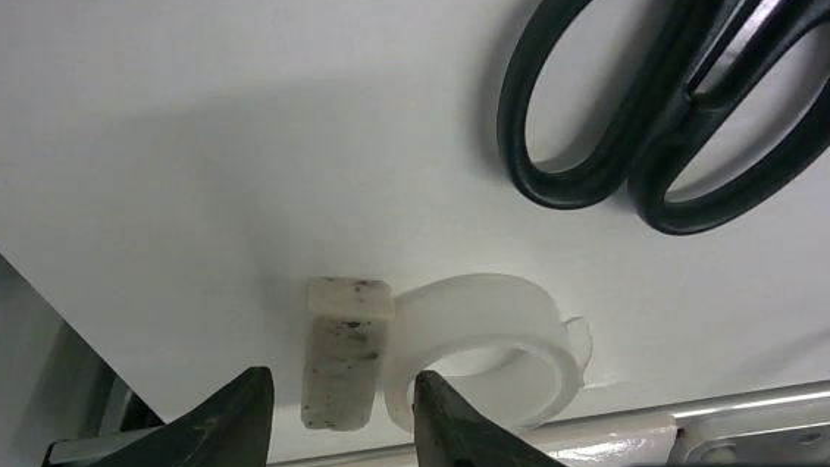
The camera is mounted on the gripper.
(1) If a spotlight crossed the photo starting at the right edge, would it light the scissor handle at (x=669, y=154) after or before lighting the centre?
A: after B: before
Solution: B: before
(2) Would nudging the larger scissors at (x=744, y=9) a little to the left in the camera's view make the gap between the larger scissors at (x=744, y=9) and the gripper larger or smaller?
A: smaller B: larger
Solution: A: smaller
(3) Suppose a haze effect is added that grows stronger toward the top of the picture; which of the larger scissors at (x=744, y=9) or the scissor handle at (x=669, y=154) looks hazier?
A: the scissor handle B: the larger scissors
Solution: B: the larger scissors
